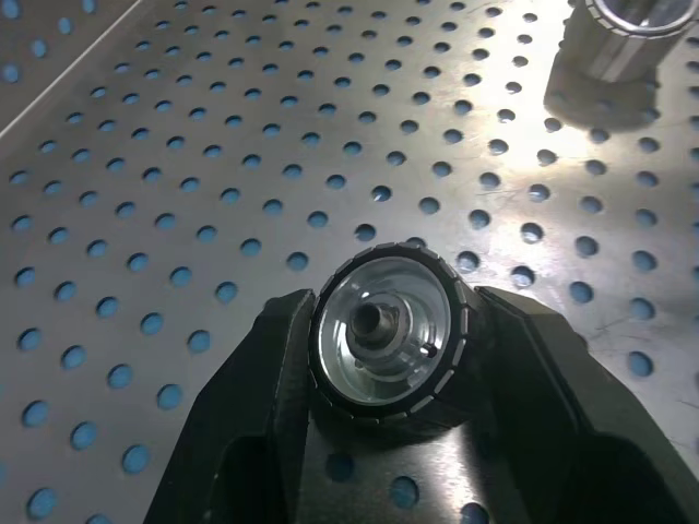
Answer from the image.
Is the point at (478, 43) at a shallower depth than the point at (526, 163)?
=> no
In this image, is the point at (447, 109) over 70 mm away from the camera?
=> yes
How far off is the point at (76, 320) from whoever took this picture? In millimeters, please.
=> 124
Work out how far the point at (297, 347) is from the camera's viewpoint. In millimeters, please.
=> 90
